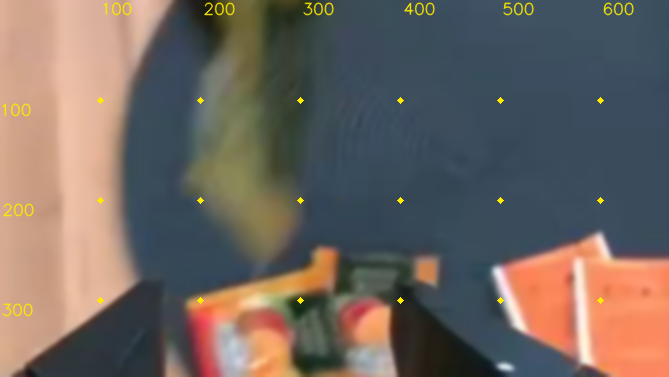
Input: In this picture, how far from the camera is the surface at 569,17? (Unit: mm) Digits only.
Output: 426
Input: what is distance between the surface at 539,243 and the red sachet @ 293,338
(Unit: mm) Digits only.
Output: 141
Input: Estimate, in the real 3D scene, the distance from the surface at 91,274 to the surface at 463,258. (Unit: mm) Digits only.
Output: 201
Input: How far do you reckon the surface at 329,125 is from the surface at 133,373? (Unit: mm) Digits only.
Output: 323
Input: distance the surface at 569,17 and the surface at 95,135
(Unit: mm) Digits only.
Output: 283
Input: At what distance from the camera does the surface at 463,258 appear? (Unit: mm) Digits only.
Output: 381
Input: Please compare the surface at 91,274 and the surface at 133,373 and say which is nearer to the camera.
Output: surface at 133,373
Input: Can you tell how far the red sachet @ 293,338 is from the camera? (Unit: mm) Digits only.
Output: 357
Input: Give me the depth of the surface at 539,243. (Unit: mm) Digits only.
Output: 387
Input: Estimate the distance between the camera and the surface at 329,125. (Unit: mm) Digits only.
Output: 394
